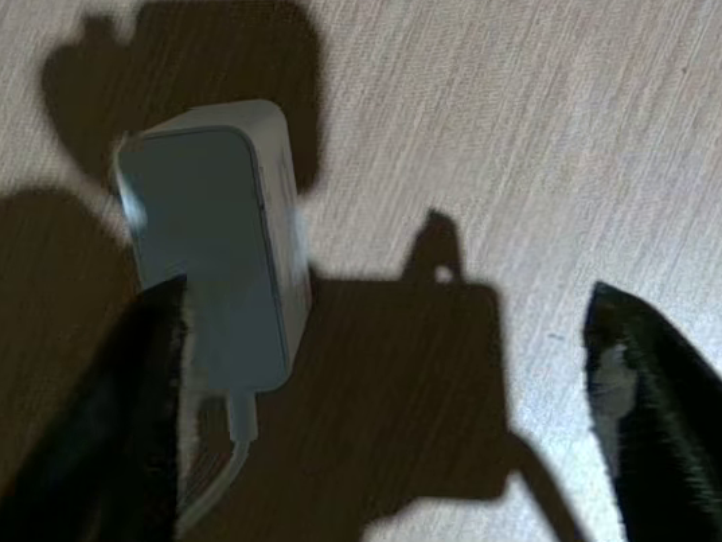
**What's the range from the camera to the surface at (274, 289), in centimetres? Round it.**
about 17 cm

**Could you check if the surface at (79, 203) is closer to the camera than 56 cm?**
yes

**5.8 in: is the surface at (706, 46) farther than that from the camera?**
yes

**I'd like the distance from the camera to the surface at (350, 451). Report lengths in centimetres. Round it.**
about 21 cm

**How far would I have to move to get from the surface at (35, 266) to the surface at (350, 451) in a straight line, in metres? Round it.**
about 0.09 m

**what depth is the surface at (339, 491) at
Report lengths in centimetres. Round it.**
about 21 cm

